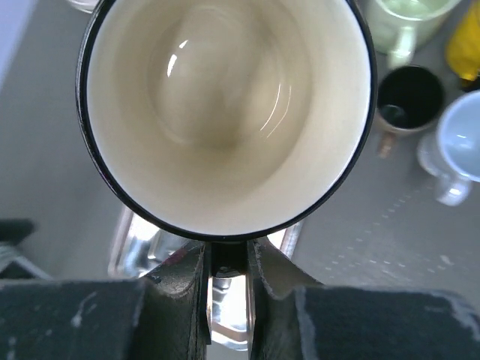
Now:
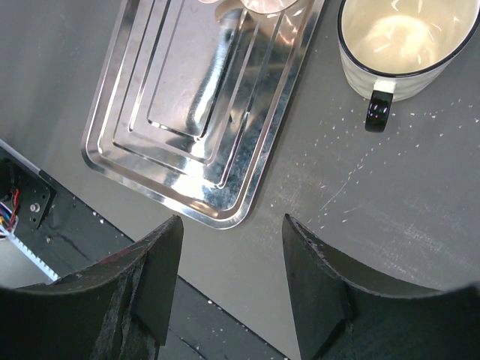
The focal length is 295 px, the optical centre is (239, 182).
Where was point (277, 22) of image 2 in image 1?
hidden
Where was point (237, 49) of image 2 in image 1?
hidden
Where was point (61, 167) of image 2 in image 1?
hidden
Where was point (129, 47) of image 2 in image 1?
hidden
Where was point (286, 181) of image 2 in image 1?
hidden
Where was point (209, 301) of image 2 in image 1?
out of view
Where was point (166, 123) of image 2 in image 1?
hidden
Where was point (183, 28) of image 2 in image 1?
hidden
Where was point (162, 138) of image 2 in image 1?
hidden
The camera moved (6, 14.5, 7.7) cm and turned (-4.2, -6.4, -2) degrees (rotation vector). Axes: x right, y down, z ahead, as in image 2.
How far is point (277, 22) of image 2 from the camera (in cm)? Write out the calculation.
Same point in image 1: hidden, so can't triangulate
Depth: about 31.7 cm
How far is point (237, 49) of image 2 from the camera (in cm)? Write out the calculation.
Same point in image 1: hidden, so can't triangulate
Depth: about 33.4 cm
